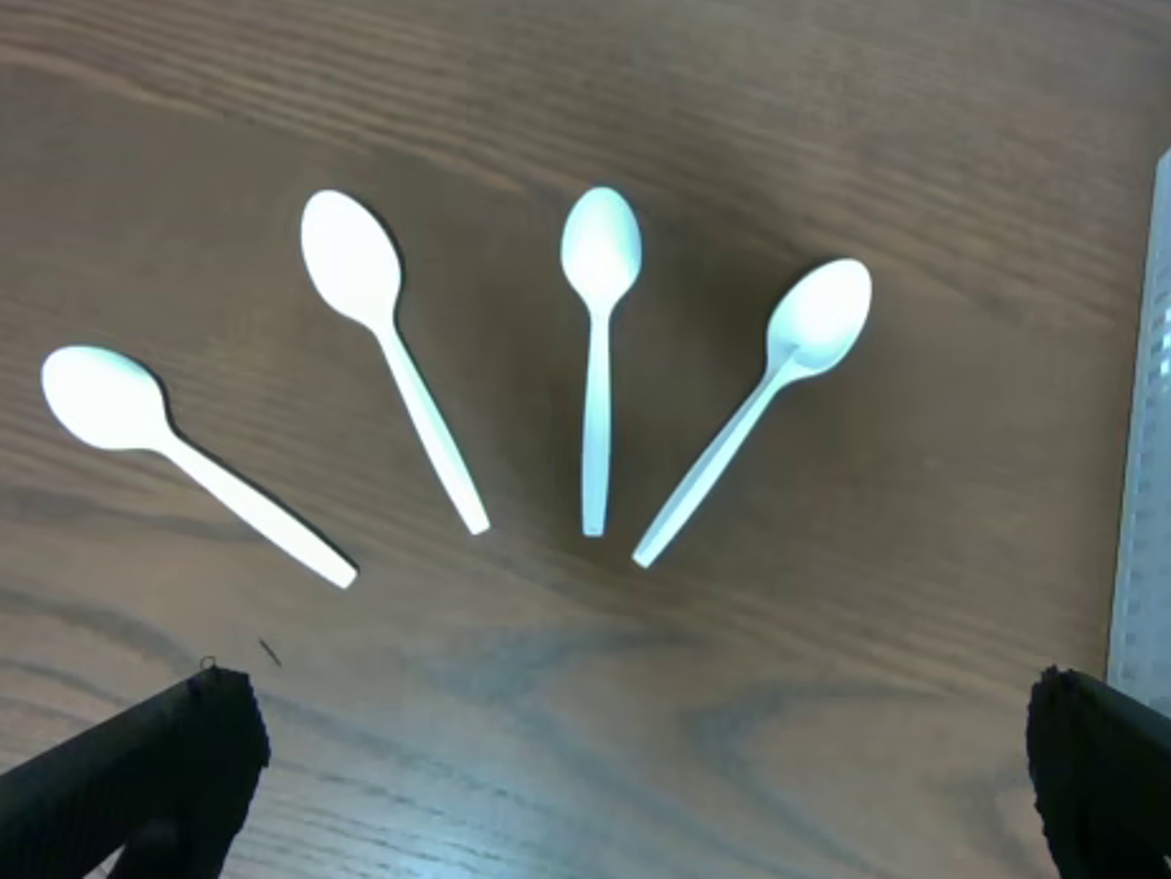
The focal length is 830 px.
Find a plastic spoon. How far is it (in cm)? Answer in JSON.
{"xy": [351, 254], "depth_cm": 36.4}
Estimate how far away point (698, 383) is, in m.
0.372
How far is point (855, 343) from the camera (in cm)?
38.3
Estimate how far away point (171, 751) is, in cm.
7.9
